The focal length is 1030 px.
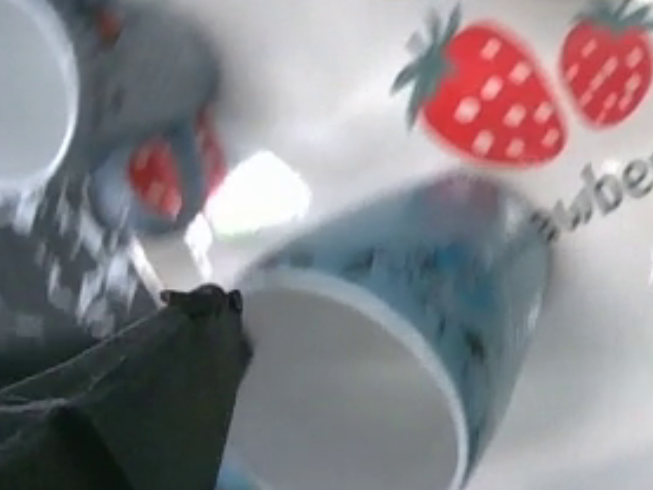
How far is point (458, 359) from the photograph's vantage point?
254 mm

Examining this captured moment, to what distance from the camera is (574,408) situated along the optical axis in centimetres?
35.4

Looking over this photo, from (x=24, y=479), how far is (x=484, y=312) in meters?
0.193

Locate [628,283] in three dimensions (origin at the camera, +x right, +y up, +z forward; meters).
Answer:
(0.102, -0.013, 0.334)

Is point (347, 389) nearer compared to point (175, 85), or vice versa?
point (347, 389)

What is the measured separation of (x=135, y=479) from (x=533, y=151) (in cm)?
25.2

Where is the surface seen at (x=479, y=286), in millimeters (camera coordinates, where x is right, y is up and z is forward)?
(42, -11, 275)

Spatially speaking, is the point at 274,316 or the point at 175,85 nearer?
the point at 274,316

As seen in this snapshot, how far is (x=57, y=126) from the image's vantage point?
0.327 metres

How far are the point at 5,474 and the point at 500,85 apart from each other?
277 millimetres

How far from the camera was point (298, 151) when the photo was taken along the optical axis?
38.9 centimetres

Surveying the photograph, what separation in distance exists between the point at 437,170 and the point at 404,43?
0.152ft

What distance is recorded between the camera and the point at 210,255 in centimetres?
41.9

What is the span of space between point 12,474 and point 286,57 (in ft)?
1.005

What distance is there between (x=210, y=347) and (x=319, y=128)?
25.0 centimetres

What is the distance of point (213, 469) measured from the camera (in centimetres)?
14.2

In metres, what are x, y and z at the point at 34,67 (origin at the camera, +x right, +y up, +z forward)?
(-0.089, 0.056, 0.338)

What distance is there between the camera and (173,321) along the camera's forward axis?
131 millimetres

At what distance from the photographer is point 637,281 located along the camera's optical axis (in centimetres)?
33.3

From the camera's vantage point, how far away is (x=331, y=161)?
383mm
